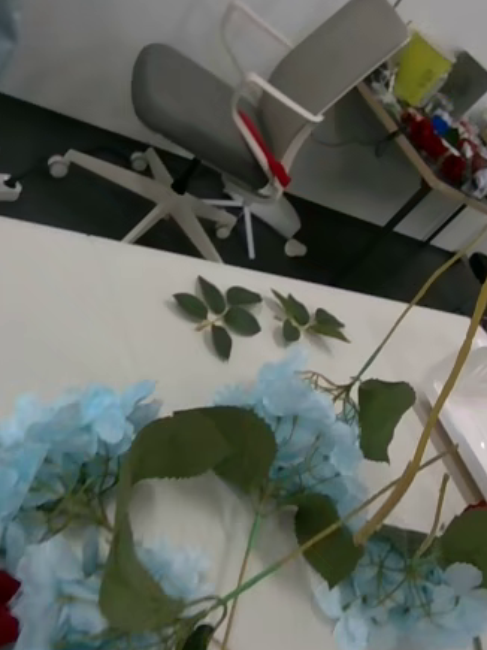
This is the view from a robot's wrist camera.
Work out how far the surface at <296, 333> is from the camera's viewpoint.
around 73.7 cm
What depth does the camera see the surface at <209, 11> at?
around 206.3 cm
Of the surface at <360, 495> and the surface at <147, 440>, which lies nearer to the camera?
the surface at <147, 440>
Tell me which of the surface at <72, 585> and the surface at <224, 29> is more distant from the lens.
the surface at <224, 29>
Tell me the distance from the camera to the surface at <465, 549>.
around 48.1 cm
